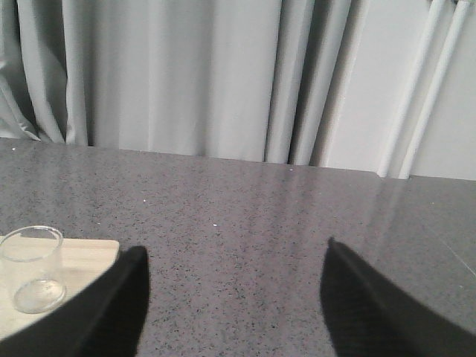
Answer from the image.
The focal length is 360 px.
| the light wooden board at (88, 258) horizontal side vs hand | Left |
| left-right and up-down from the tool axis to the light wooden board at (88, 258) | 16.1 centimeters left / 15.5 centimeters down |
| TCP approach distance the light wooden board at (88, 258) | 23.9 centimeters |
